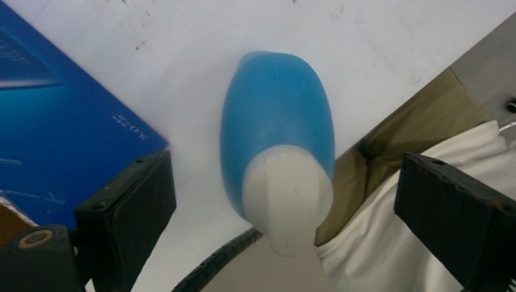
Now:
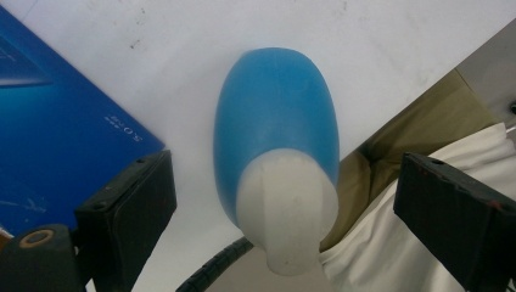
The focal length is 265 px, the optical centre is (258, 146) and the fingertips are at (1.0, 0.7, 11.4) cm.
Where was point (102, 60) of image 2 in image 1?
[109, 61]
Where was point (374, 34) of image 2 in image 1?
[369, 36]
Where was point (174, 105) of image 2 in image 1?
[178, 104]
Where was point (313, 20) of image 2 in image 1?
[311, 22]
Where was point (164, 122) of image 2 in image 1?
[169, 120]
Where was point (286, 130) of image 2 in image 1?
[286, 128]
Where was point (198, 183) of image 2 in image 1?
[204, 177]
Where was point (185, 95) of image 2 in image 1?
[189, 94]
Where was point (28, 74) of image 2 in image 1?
[40, 76]
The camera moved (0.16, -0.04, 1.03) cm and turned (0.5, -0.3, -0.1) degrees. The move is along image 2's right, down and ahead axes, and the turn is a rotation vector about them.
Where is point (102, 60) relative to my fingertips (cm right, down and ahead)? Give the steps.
Match in image 1: (109, 61)
Lens distortion: small
Corrected for the turn = (109, 61) rotated by (-0.5, 0.3, 0.1) degrees = (111, 64)
Shift in x = 111 - 102 = 9 px, too small to triangulate
Depth ≈ 22.6 cm
Right of the camera = (x - centre x) * depth / focal length = (102 - 258) * 22.6 / 265 = -13.3 cm
Down from the camera = (y - centre y) * depth / focal length = (60 - 146) * 22.6 / 265 = -7.3 cm
From the fingertips = (right, down, depth) - fingertips = (-13.3, -7.3, 22.6) - (1.0, 0.7, 11.4) = (-14.3, -8.0, 11.2) cm
Between the fingers? no
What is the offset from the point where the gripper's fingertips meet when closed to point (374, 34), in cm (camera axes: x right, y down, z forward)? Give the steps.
Match in image 1: (369, 36)
Lens distortion: small
Corrected for the turn = (369, 36) rotated by (-0.5, 0.3, 0.1) degrees = (370, 39)
Shift in y = 39 - 34 = 5 px, too small to triangulate
Depth ≈ 22.9 cm
Right of the camera = (x - centre x) * depth / focal length = (374 - 258) * 22.9 / 265 = 10.0 cm
Down from the camera = (y - centre y) * depth / focal length = (34 - 146) * 22.9 / 265 = -9.7 cm
From the fingertips = (right, down, depth) - fingertips = (10.0, -9.7, 22.9) - (1.0, 0.7, 11.4) = (9.0, -10.4, 11.5) cm
Between the fingers? no
